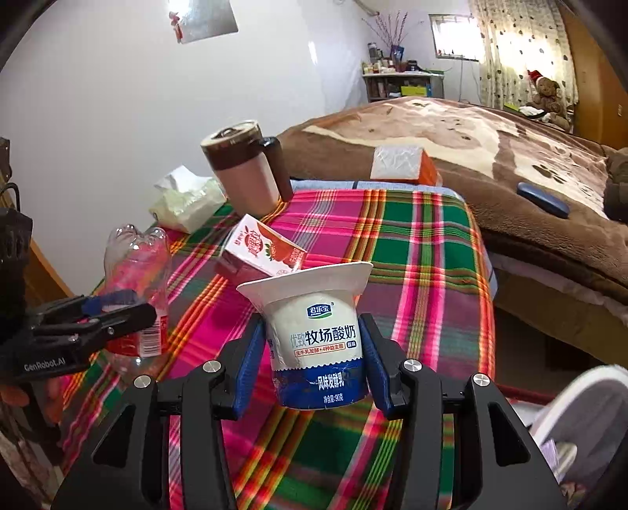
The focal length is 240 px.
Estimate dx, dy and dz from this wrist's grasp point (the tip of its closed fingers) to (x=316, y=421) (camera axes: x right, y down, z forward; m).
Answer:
(0.005, 0.073, 0.010)

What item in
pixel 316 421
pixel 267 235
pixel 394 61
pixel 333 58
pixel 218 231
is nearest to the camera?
pixel 316 421

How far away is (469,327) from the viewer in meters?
0.16

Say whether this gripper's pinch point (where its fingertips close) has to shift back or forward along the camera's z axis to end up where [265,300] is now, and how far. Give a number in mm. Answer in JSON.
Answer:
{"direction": "back", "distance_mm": 24}

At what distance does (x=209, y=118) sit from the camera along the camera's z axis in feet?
3.56

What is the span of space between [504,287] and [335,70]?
2036 mm

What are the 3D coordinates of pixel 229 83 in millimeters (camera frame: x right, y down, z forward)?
(-452, -1023, 1067)

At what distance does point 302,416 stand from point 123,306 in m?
0.14

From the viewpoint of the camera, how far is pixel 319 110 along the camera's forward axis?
1607 mm

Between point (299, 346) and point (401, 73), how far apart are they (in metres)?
2.41

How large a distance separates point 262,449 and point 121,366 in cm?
12.5

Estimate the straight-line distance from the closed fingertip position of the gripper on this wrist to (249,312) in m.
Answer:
0.11

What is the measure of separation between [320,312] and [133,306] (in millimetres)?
128

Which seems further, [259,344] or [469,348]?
[469,348]

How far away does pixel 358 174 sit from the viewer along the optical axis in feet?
1.65

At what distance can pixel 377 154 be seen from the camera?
0.38m

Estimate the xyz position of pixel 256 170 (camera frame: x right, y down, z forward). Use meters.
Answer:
(-0.069, -0.120, 0.302)

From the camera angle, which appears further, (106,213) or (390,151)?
(106,213)

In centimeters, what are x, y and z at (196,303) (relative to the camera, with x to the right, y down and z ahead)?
(-12.3, 4.7, 24.7)

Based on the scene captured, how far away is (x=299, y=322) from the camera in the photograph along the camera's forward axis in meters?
0.10

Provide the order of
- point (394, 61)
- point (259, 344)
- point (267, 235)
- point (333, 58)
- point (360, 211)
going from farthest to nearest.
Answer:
point (394, 61) → point (333, 58) → point (360, 211) → point (267, 235) → point (259, 344)

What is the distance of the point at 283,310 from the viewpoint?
0.10m

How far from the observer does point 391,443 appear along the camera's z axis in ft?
0.38

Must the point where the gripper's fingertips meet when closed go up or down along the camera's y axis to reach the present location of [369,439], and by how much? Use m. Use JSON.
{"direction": "down", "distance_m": 0.079}

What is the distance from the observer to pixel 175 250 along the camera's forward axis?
34.1 centimetres

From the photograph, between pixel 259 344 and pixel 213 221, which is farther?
pixel 213 221

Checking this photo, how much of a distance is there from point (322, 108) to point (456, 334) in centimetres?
192.6
